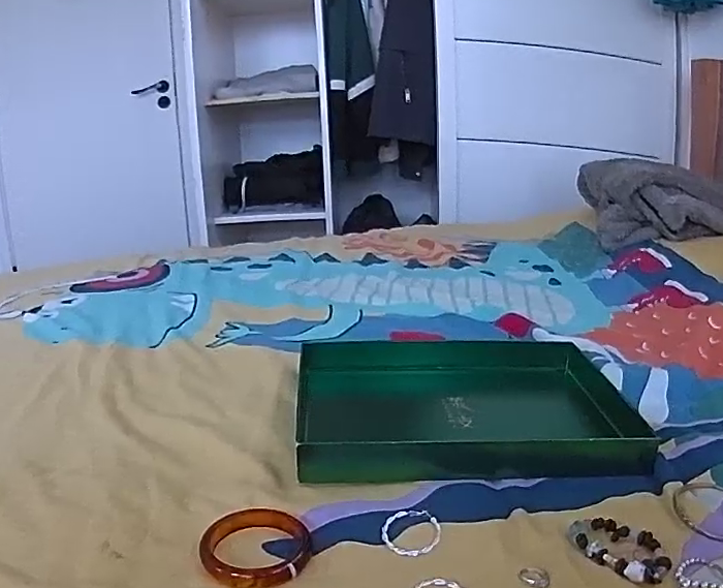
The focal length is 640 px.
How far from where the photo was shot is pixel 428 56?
69.80 inches

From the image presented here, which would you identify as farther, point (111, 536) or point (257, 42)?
point (257, 42)

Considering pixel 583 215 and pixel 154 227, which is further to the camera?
pixel 154 227

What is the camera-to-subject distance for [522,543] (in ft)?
1.307

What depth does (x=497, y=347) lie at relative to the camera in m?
0.679

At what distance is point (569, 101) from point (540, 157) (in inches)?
7.77

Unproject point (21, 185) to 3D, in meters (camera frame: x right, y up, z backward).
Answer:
(-1.413, 0.542, -2.435)

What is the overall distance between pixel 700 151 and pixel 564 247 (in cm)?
65.9

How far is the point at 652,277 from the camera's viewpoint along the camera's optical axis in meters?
0.927

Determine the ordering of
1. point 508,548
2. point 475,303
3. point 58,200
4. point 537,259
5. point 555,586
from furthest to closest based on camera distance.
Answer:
point 58,200 → point 537,259 → point 475,303 → point 508,548 → point 555,586

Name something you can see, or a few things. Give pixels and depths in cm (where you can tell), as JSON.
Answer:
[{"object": "green tray", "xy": [478, 467], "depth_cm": 47.0}, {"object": "beaded bracelet", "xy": [620, 550]}, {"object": "open wardrobe", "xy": [318, 52]}, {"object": "amber bangle", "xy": [253, 550]}]

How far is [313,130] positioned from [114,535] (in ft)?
6.613

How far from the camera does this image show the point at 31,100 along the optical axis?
7.666ft

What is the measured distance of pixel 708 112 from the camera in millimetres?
1465

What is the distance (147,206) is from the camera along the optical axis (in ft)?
8.044

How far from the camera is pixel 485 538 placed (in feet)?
1.314

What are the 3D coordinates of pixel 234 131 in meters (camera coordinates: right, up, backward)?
(-0.428, 0.591, -2.191)

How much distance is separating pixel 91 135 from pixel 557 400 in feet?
7.554
